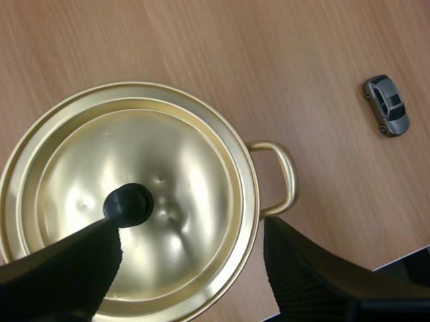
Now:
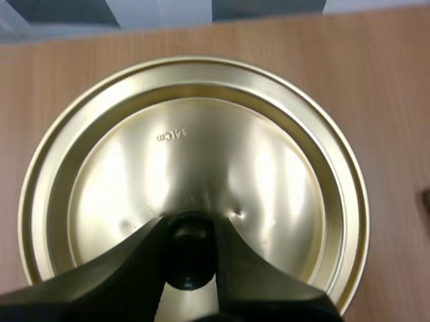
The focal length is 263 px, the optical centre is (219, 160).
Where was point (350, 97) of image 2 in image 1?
out of view
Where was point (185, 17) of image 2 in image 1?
out of view
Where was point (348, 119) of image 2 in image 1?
[273, 12]
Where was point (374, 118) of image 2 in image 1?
[302, 9]
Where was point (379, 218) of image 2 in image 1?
[322, 118]
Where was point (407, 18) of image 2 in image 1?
out of view
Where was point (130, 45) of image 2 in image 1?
out of view
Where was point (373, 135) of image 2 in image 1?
[303, 28]
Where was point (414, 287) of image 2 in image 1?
[364, 183]
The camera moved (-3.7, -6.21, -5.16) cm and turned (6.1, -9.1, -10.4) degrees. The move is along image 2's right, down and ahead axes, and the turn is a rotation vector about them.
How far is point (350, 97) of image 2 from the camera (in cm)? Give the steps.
Match in image 1: out of view, so can't triangulate
Depth by eye ≈ 34.7 cm
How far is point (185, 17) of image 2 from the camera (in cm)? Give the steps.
Match in image 1: out of view, so can't triangulate
Depth by eye ≈ 38.4 cm
